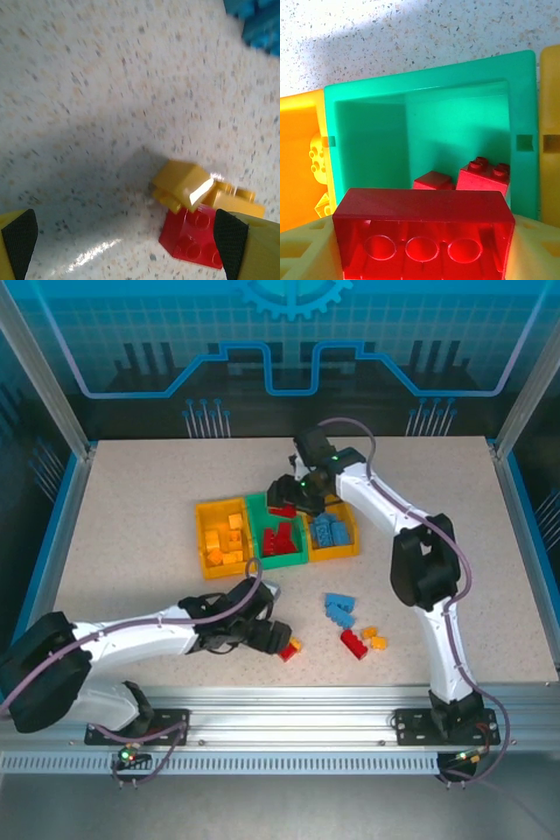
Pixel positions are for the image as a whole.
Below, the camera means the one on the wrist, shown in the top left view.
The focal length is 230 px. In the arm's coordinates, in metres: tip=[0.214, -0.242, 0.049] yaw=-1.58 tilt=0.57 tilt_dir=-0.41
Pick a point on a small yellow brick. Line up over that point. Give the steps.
Small yellow brick: pixel (183, 183)
Going straight down, the gripper lands at: (109, 202)
Error right in the picture ~ 0.030 m
Error up in the picture ~ 0.014 m
Picture right, in the arm's axes = (cos(yaw), sin(yaw)) = (cos(-1.58), sin(-1.58)) = (-0.009, -1.000)
Picture up, in the arm's axes = (-sin(yaw), cos(yaw)) = (1.000, -0.009)
Move = error right * picture right + error up * picture up = 0.030 * (-0.009, -1.000) + 0.014 * (1.000, -0.009) = (0.014, -0.030) m
New position = tip + move = (0.214, -0.242) + (0.014, -0.030) = (0.228, -0.272) m
Distance to move = sqrt(0.014**2 + (-0.030)**2) = 0.033 m
Already lined up (within 0.02 m)? 0.033 >= 0.02, so no
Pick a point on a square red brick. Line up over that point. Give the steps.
Square red brick: pixel (192, 238)
Going straight down, the gripper lands at: (109, 202)
Error right in the picture ~ 0.042 m
Error up in the picture ~ -0.017 m
Picture right, in the arm's axes = (cos(yaw), sin(yaw)) = (cos(-1.58), sin(-1.58)) = (-0.009, -1.000)
Picture up, in the arm's axes = (-sin(yaw), cos(yaw)) = (1.000, -0.009)
Move = error right * picture right + error up * picture up = 0.042 * (-0.009, -1.000) + (-0.017) * (1.000, -0.009) = (-0.017, -0.042) m
New position = tip + move = (0.214, -0.242) + (-0.017, -0.042) = (0.197, -0.284) m
Distance to move = sqrt((-0.017)**2 + (-0.042)**2) = 0.045 m
Already lined up (within 0.02 m)? 0.045 >= 0.02, so no
